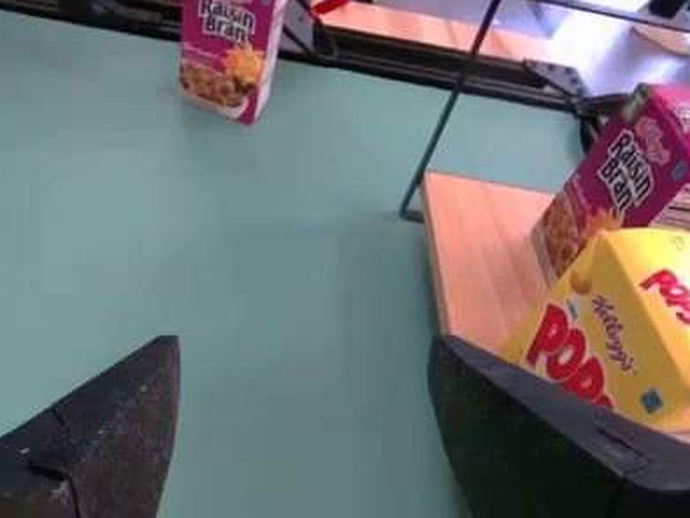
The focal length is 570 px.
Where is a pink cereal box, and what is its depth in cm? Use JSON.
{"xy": [230, 11], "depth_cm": 43.3}
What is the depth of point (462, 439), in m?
0.092
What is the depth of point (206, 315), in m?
0.361
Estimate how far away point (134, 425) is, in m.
0.078
